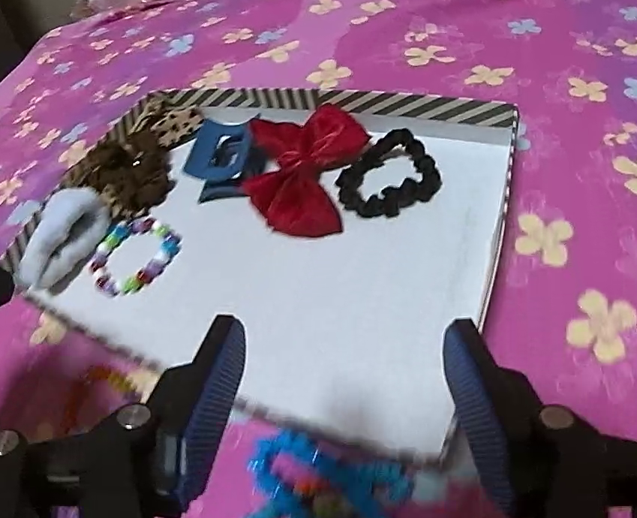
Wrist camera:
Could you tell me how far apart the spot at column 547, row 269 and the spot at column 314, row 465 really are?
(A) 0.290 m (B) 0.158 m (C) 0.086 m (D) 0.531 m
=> (B) 0.158 m
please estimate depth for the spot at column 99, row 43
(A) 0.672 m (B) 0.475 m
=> (A) 0.672 m
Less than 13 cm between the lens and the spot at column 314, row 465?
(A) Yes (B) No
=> (B) No
